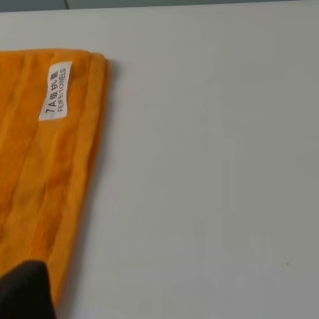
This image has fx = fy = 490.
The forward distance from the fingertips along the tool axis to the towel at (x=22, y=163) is 12.5 in.
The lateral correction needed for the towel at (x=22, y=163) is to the left.
